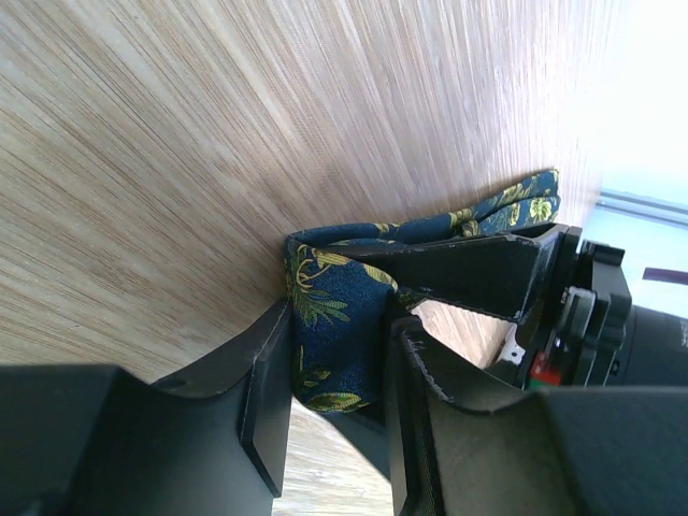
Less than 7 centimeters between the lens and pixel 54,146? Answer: Nope
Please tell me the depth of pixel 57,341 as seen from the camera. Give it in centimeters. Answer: 9.7 centimeters
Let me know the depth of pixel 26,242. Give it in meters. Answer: 0.086 meters
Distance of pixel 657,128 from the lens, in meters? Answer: 0.598 meters
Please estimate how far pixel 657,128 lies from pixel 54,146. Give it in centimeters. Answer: 74.0 centimeters
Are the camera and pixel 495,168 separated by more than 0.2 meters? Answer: Yep
